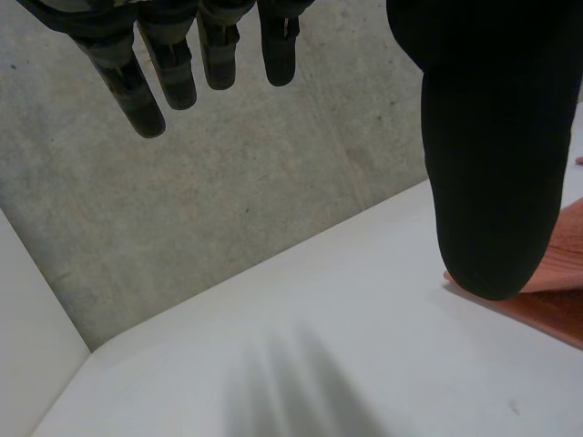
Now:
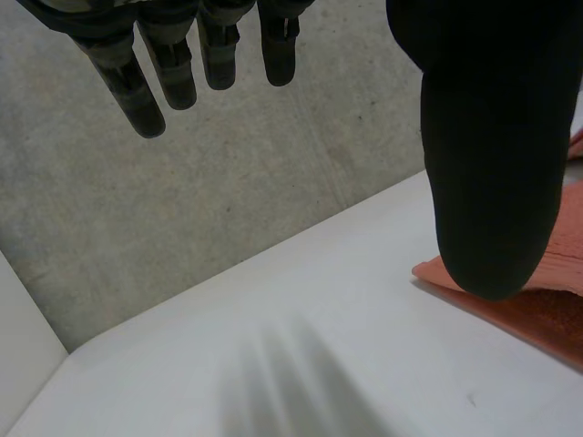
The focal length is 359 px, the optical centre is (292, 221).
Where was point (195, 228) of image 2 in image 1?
[214, 228]
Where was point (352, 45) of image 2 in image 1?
[372, 45]
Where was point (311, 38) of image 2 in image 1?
[330, 39]
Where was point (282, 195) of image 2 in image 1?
[301, 196]
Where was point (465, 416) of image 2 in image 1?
[507, 424]
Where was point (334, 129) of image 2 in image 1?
[353, 130]
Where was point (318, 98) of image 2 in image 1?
[337, 99]
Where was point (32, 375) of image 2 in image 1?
[57, 373]
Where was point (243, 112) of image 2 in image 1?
[263, 113]
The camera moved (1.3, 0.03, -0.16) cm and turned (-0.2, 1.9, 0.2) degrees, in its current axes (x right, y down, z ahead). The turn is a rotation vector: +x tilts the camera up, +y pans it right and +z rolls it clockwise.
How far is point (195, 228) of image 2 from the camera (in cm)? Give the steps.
Same point in image 1: (214, 228)
Lens distortion: small
With the camera's turn undone = (214, 228) rotated by (0.2, -1.9, -0.2) degrees = (201, 227)
Parallax in x = 201 − 195 = 6 px, too small to triangulate
Depth by eye ≈ 65.1 cm
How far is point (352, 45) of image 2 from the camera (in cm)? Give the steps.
Same point in image 1: (372, 45)
Lens distortion: small
With the camera's turn undone = (372, 45) rotated by (0.2, -1.9, -0.2) degrees = (359, 44)
Parallax in x = 359 − 352 = 7 px, too small to triangulate
Depth by eye ≈ 68.0 cm
